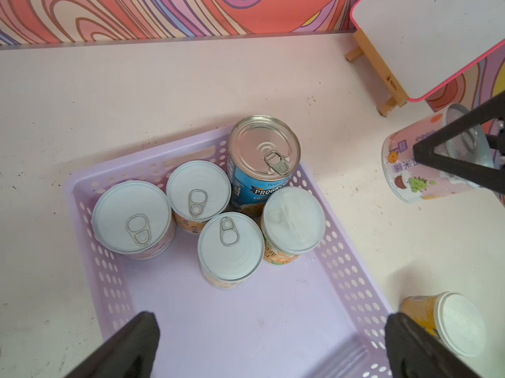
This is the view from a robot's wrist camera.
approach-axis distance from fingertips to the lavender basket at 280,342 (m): 0.123
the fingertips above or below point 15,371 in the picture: above
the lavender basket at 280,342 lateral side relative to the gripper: right
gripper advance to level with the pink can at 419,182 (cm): 15.0
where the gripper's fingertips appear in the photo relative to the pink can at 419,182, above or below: below
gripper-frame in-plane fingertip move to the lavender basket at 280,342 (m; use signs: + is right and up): (0.012, -0.203)
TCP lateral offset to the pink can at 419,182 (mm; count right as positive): 145
